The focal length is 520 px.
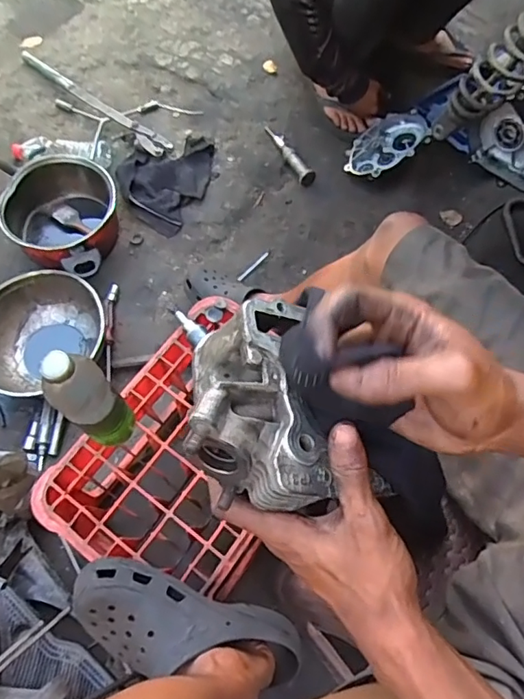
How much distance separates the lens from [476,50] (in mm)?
1334

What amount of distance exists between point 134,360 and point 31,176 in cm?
48.6

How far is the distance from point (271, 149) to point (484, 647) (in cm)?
113.7

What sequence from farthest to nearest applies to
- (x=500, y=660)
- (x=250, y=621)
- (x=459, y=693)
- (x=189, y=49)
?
(x=189, y=49) > (x=250, y=621) > (x=500, y=660) > (x=459, y=693)

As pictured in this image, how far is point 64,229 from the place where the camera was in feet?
3.881

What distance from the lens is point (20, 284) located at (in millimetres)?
1023

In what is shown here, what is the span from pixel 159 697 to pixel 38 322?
0.852 meters

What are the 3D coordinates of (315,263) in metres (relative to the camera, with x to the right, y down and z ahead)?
(0.116, -0.186, 1.133)

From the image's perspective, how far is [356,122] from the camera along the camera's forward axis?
4.072 ft

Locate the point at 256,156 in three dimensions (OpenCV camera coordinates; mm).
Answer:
(-12, -462, 1256)

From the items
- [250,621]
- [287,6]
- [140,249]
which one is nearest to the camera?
[250,621]

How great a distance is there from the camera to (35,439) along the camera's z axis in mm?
971

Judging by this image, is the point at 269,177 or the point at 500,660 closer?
the point at 500,660

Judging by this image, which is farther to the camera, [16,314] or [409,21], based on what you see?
[409,21]

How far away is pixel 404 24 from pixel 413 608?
1.329m

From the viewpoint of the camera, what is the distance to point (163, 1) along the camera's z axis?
1513 mm

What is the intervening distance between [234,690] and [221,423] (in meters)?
0.354

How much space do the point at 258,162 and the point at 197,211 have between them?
200 millimetres

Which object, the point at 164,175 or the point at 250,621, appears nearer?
the point at 250,621

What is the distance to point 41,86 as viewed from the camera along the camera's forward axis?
54.32 inches

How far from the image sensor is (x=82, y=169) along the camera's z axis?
115.5cm

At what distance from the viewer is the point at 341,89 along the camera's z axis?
115.7 cm

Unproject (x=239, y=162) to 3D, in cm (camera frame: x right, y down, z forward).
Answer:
(-5.3, -44.5, 125.0)
